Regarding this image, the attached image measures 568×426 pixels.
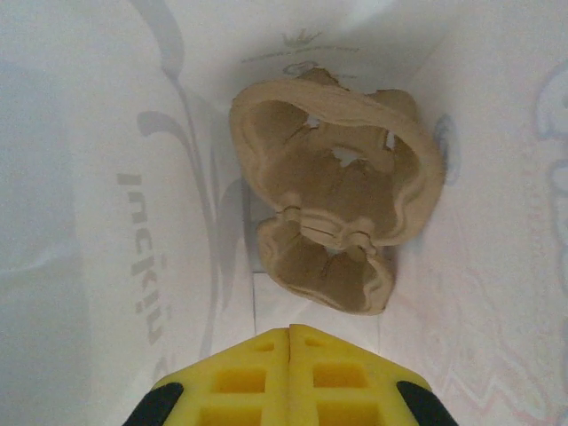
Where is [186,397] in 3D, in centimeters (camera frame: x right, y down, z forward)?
(-1.7, 3.2, 5.9)

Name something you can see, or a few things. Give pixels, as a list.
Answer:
- pulp tray (333, 223)

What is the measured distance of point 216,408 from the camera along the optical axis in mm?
58

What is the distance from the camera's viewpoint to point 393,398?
0.189ft

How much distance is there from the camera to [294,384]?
0.063 meters

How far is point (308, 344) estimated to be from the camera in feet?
0.264

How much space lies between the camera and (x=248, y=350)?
0.077 metres

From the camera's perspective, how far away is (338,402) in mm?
58

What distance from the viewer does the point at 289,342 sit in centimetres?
8.1

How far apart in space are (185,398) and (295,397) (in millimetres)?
19

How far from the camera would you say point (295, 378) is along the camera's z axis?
0.212ft

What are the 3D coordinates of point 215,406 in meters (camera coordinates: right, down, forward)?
(-0.012, 0.033, 0.058)
